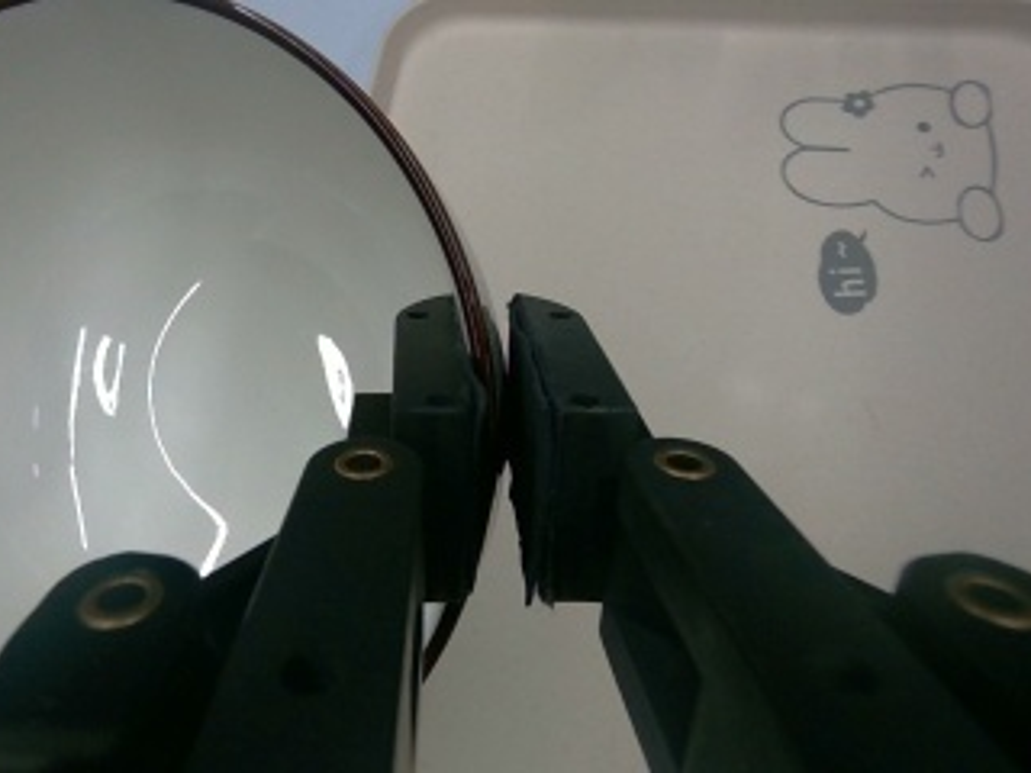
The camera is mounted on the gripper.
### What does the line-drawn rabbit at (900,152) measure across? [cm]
Around 7.2 cm across.

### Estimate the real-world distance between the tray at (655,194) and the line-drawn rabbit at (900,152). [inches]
My estimate is 3.4 in.

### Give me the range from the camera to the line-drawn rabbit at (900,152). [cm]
I'd say 24.9 cm.

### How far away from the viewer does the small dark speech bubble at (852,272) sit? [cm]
Maybe 23.7 cm.

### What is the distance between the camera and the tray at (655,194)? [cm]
Maybe 25.8 cm.

